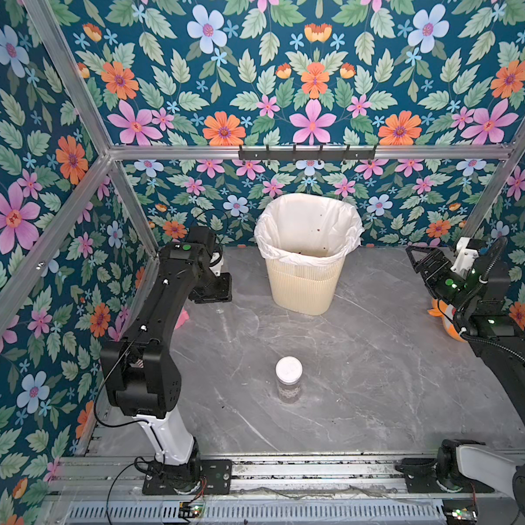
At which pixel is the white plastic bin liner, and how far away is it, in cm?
(301, 228), 98.7 cm
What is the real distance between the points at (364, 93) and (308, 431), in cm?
88.4
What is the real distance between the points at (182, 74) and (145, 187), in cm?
39.1
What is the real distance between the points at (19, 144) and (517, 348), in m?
1.03
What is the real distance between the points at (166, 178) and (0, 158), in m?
0.45
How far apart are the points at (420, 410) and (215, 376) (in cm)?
56.8
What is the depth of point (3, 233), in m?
0.63
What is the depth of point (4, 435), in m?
0.64
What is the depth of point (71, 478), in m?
0.76
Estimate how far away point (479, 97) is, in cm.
84.7
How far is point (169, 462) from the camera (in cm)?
62.7
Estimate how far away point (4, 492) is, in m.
0.63
